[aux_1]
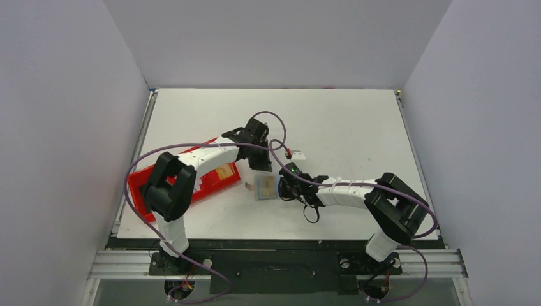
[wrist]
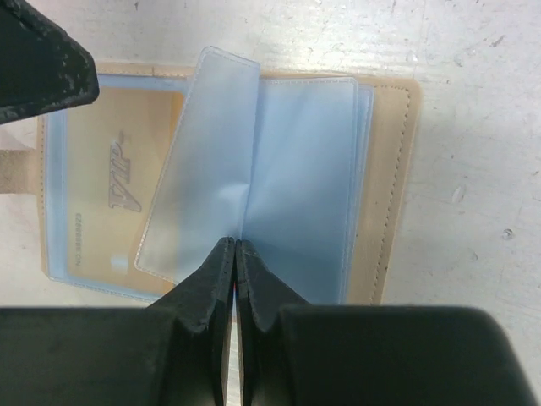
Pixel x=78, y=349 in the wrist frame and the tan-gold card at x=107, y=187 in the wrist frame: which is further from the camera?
The tan-gold card at x=107, y=187 in the wrist frame.

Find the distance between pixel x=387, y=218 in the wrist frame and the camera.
14.0 centimetres.

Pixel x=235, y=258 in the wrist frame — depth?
12.2 centimetres.

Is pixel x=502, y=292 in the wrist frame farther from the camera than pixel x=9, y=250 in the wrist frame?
No.

